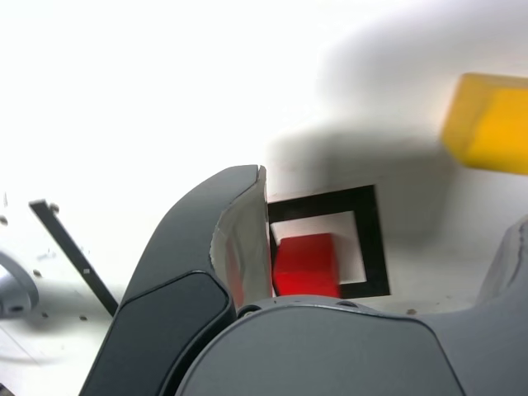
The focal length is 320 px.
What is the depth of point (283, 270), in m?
0.221
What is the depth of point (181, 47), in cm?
19.4
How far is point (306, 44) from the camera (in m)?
0.182
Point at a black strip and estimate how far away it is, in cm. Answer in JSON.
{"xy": [39, 206], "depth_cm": 28.2}
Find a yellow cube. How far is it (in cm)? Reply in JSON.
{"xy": [484, 134], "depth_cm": 15.3}
